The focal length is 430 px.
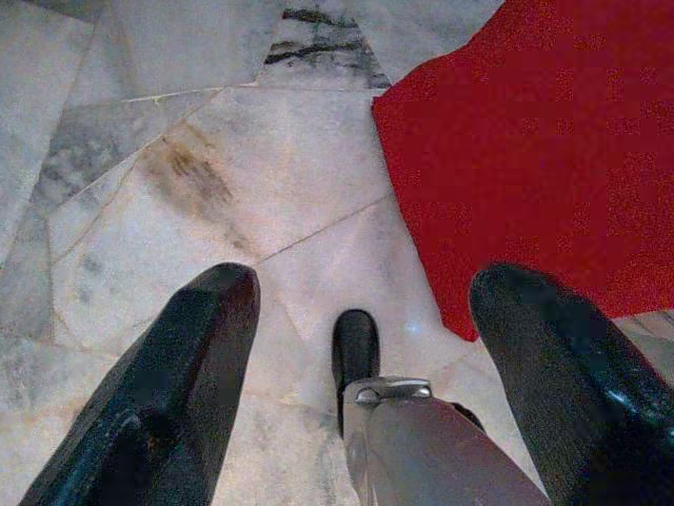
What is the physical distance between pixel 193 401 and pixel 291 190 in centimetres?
61.2

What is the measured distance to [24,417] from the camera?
0.650m

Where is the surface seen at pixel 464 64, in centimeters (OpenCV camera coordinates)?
(14.8, -21.6, 49.4)

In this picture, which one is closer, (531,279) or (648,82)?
(531,279)

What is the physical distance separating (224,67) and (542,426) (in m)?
0.722

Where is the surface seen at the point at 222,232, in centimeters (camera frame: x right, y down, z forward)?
(-17.9, -2.8, 65.9)

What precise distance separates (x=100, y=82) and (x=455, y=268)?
62.9cm

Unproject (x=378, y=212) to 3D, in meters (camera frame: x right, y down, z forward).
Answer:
(0.061, -0.058, 0.650)

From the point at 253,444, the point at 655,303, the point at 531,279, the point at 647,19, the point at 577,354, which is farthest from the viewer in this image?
the point at 253,444

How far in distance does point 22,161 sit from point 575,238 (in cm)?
80.0

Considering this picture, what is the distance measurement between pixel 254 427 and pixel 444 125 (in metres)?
0.502

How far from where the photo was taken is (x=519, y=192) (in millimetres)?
449

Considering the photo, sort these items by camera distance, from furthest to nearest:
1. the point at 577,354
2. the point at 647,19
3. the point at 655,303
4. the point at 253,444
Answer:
the point at 253,444 → the point at 655,303 → the point at 647,19 → the point at 577,354

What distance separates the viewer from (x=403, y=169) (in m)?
0.607

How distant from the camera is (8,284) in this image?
668 mm

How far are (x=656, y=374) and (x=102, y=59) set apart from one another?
83.1cm

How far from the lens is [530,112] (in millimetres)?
419

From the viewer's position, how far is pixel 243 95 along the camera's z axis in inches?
26.63

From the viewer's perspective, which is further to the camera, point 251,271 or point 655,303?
point 655,303

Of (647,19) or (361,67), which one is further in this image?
(361,67)

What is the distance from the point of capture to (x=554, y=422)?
70mm

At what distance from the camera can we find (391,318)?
63.6 cm

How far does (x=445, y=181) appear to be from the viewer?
1.766 ft
